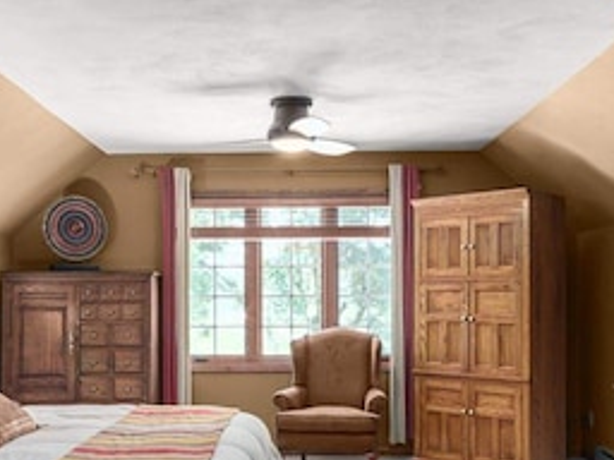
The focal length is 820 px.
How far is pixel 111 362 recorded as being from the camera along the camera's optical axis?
20.2 feet

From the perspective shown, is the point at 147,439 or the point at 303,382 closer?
the point at 147,439

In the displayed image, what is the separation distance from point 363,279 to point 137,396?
2.12 metres

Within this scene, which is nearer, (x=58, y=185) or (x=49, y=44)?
(x=49, y=44)

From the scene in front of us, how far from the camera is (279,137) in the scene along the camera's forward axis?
16.5 feet

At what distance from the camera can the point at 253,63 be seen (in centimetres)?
438

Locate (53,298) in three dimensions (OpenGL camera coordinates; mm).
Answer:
(-1934, -527, -6216)

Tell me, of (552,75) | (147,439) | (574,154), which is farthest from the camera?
(574,154)

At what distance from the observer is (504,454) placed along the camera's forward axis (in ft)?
18.8

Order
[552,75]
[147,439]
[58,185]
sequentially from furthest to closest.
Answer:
1. [58,185]
2. [552,75]
3. [147,439]

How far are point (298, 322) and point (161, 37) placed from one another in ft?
11.6

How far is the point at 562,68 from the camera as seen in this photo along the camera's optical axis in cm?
451

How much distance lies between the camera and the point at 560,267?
5.96m

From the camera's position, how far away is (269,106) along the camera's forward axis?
5295 millimetres

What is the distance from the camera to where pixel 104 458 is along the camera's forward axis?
3045mm

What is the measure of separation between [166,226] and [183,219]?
0.15 m

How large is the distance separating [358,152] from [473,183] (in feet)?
3.28

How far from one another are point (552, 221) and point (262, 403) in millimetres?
2764

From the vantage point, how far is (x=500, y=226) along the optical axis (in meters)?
5.88

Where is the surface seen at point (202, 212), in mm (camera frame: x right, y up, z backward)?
(-894, 145, -7010)

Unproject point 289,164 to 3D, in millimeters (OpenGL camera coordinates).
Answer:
(-159, 546, -6978)

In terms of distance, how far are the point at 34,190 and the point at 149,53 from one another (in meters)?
2.67

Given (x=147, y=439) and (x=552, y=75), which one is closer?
(x=147, y=439)
